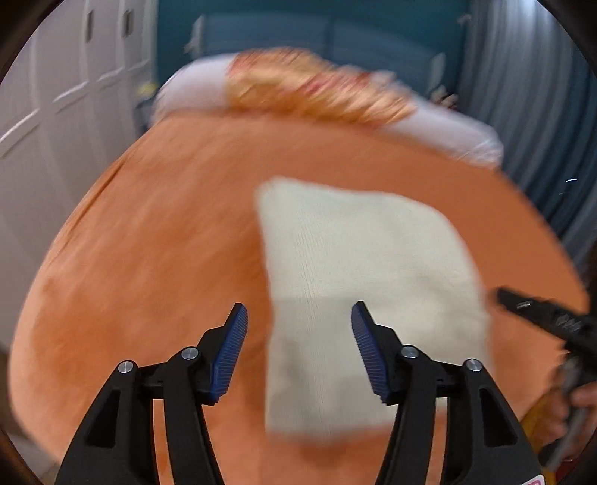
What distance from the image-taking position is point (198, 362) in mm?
71

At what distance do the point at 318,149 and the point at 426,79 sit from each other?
1.637 m

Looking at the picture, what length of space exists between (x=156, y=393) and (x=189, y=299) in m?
0.213

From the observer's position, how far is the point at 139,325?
0.719ft

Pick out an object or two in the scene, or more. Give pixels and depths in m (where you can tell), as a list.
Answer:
- orange bed cover (149, 243): 0.304 m
- cream knitted garment (366, 254)

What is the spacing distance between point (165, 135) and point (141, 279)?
587 millimetres

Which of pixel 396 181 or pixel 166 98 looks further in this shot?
pixel 166 98

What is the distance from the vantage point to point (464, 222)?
448 millimetres

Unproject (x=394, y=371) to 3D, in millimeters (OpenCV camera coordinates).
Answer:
(34, 43, 69)

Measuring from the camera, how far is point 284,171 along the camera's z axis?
18.90 inches

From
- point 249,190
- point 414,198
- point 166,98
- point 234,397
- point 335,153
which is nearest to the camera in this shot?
point 234,397

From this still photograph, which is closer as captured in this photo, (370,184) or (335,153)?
(370,184)

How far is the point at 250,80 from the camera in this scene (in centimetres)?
67.4

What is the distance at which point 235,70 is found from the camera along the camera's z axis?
65.1 cm

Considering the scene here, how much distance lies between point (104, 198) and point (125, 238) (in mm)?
180

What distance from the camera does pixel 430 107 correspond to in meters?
0.740

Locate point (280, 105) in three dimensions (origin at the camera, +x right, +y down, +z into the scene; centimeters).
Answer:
(-7.3, -55.5, 75.0)

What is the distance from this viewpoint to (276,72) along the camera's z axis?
671 mm
